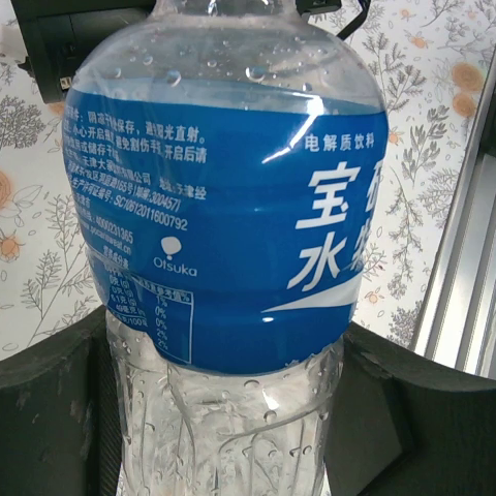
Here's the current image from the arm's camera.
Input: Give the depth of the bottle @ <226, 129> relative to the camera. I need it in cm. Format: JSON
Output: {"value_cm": 5.8}
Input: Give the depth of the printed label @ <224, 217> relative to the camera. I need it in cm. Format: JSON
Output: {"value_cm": 6.1}
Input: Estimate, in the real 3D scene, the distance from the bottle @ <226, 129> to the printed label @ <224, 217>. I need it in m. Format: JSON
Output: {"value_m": 0.013}
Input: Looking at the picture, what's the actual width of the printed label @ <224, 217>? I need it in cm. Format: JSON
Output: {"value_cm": 5.5}
